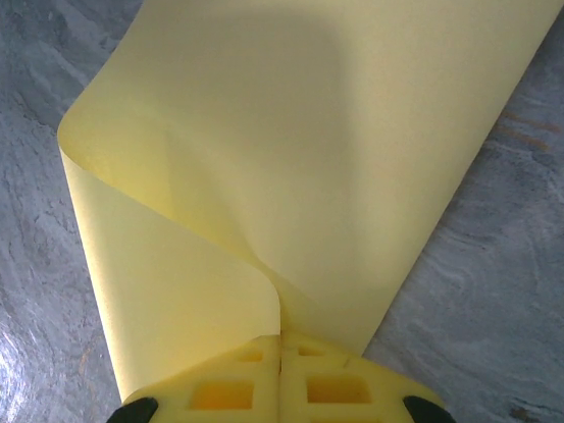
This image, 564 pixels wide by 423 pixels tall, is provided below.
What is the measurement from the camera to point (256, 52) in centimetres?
9.5

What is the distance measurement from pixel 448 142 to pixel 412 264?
0.086 feet

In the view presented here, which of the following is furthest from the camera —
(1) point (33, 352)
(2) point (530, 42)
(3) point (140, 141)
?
(1) point (33, 352)

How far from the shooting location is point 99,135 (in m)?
0.117

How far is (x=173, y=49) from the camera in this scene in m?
0.105

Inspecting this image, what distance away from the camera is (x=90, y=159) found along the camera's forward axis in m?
0.119

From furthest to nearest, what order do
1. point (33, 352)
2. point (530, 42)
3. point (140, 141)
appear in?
point (33, 352), point (140, 141), point (530, 42)

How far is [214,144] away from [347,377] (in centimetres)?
6.2

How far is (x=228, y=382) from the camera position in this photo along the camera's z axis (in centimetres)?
7.2

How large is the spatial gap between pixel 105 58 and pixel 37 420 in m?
0.125

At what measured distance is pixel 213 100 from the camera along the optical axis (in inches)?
3.96

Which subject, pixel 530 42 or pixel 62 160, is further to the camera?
pixel 62 160

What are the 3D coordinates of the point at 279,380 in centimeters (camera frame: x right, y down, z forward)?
(0.0, 3.0, 7.0)

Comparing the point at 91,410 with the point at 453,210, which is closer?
the point at 453,210

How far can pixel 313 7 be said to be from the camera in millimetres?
89

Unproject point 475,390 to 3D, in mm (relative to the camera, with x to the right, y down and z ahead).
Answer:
(39, 36, 81)

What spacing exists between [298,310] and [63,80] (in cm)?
10.5

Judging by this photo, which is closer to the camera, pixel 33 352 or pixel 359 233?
pixel 359 233

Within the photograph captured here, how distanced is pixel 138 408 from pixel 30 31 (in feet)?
0.440

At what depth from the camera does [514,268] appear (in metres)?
0.077

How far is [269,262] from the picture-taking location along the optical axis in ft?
0.317

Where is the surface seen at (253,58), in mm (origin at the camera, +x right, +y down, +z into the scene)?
(-7, -37, 95)

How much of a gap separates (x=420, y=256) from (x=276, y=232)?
0.107ft
